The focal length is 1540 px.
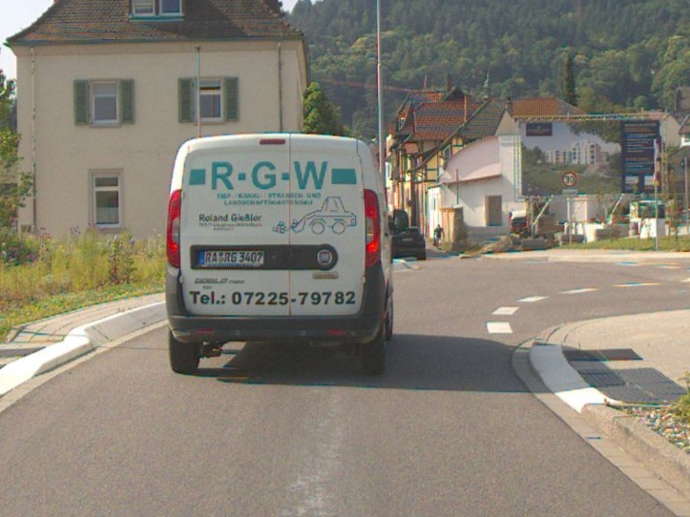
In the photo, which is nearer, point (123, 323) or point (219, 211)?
point (219, 211)

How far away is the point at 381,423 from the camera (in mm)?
9749

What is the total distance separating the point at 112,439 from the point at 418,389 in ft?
9.55

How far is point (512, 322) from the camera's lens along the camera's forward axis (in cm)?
1740

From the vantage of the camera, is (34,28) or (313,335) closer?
(313,335)

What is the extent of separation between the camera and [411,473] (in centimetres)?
807

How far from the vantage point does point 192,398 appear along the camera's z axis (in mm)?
10999

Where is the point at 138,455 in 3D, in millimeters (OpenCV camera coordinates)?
(-1136, 1035, 8539)

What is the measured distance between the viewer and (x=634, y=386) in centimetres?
1121

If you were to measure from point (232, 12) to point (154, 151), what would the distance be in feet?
20.6

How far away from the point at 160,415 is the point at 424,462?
223cm

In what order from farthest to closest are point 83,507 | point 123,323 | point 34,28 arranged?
point 34,28 → point 123,323 → point 83,507

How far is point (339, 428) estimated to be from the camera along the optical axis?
9.51 meters

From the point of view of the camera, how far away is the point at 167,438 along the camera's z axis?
30.1 feet

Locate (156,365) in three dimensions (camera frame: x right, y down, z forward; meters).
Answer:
(-1.57, 0.85, 12.93)

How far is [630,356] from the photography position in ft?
42.7

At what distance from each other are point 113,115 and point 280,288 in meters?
57.5

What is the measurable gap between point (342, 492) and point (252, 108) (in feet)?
180

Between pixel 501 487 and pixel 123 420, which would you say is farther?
pixel 123 420

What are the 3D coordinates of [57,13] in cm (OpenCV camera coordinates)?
(-1177, -952, 6239)

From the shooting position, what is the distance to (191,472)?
8001 mm

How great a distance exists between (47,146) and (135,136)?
139 inches

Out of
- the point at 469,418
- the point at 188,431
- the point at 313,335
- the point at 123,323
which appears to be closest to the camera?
the point at 188,431
